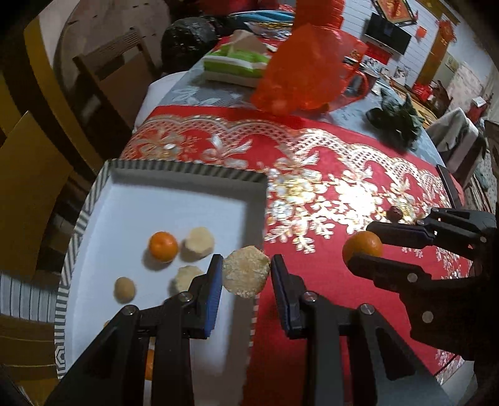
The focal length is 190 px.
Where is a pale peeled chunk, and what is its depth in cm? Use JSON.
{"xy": [246, 268], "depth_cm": 11.1}
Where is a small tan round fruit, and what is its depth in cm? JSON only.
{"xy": [123, 285], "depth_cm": 15.7}
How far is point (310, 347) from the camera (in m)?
0.052
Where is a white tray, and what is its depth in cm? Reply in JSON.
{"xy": [136, 199], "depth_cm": 22.5}
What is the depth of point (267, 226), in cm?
22.4
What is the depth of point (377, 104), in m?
0.433
